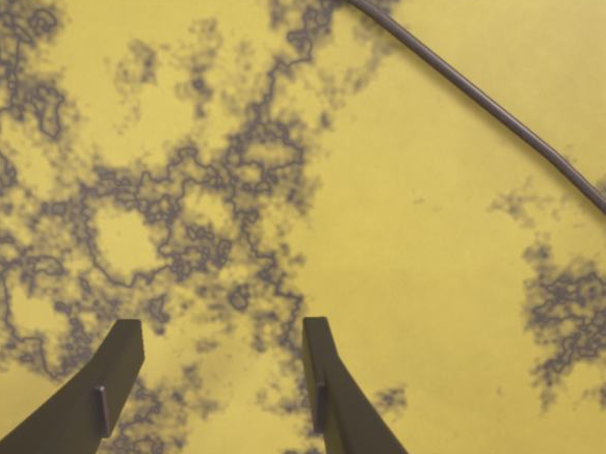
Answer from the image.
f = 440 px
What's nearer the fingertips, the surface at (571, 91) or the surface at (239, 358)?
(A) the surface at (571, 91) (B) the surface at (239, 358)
B
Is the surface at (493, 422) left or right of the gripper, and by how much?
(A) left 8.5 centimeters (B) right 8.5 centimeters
B
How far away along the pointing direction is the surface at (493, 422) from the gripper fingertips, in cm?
1.6 centimeters
